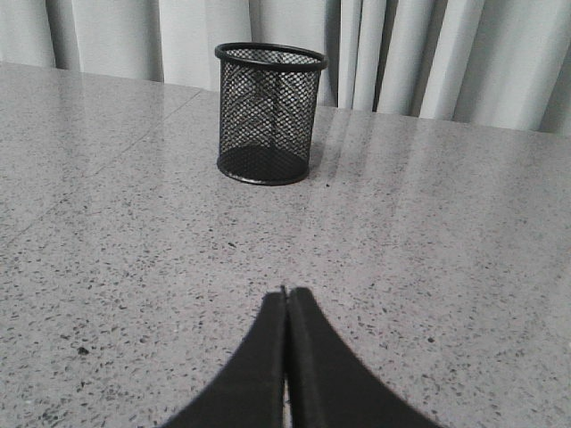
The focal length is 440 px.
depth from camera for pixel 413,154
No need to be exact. 0.45 m
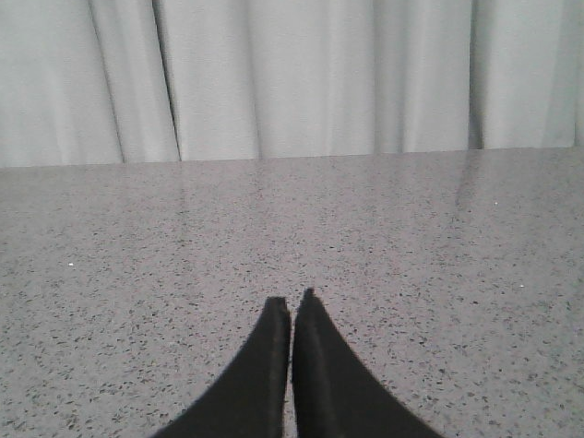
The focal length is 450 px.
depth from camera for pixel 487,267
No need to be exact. 0.33 m
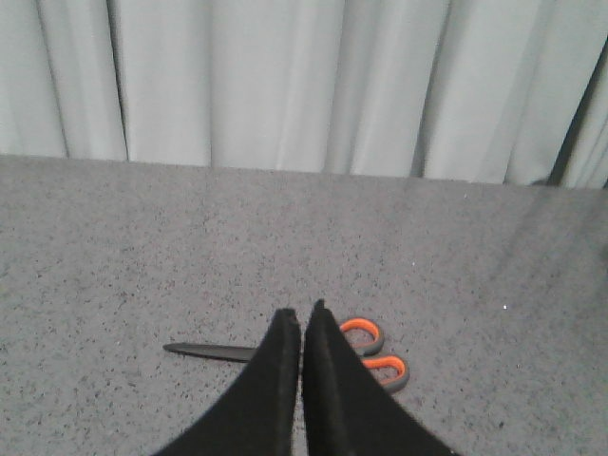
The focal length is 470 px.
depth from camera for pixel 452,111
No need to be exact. 0.65 m
